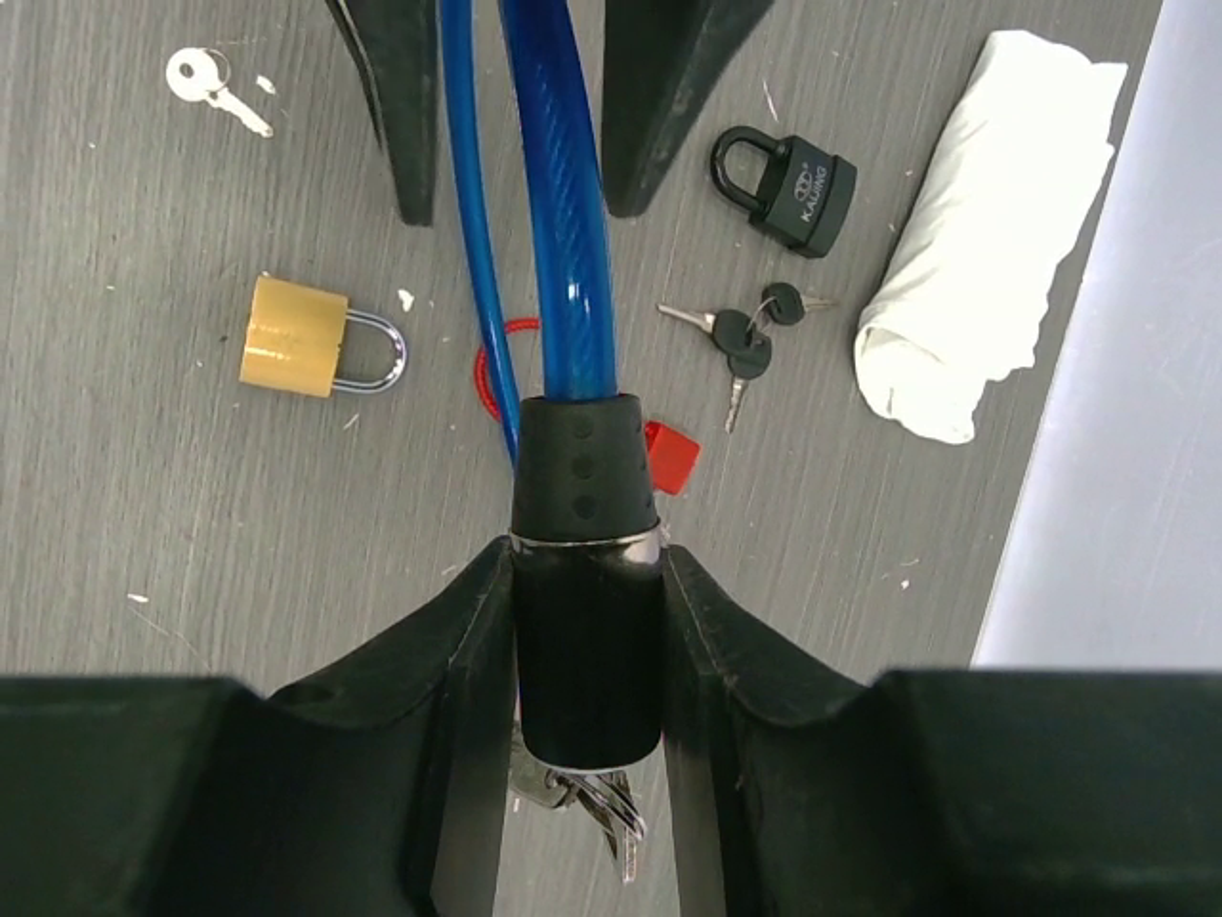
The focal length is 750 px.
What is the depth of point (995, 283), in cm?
46.7
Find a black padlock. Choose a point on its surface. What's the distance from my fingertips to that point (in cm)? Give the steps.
Where the fingertips would meet: at (589, 557), depth: about 14.9 cm
Black padlock: at (799, 201), depth: about 42.3 cm
Forward = object depth - fingertip depth = 42.3 - 14.9 = 27.4 cm
Right of the fingertips: about 11.4 cm
Down from the fingertips: about -16.8 cm
Distance = sqrt(forward^2 + right^2 + down^2) = sqrt(27.4^2 + 11.4^2 + (-16.8)^2) = 34.1 cm
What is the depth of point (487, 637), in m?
0.09
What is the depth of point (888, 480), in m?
0.54
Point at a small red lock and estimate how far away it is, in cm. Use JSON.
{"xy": [673, 453], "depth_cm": 42.9}
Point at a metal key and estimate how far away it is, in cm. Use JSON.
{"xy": [193, 75], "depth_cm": 30.7}
